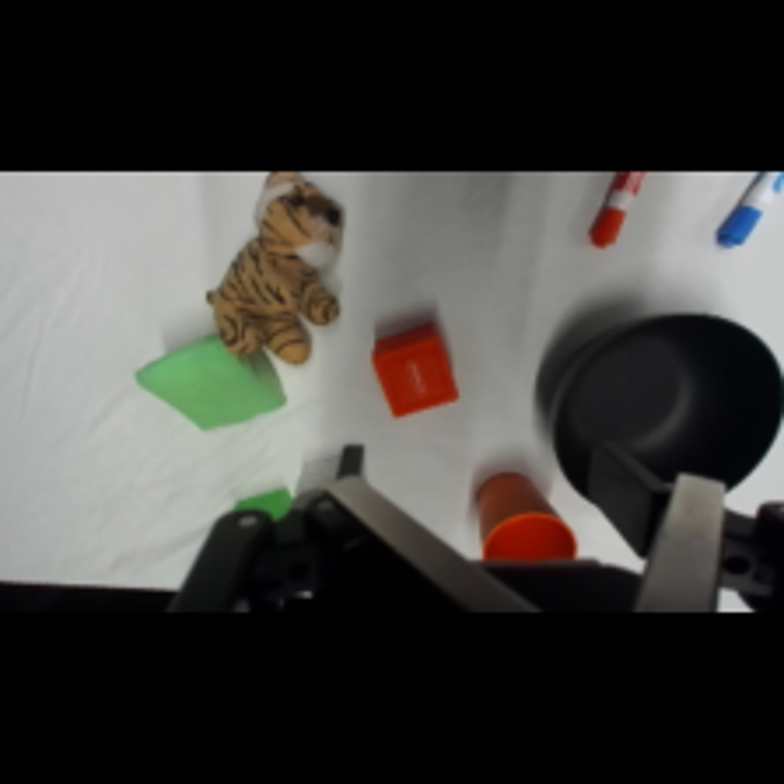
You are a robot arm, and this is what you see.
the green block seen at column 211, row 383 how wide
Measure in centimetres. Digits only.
9.1
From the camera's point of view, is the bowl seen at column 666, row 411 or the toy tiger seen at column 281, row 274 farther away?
bowl
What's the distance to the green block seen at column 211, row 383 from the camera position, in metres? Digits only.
0.347
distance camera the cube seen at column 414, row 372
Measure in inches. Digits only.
13.3
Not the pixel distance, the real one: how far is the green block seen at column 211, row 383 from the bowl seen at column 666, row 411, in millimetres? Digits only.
404
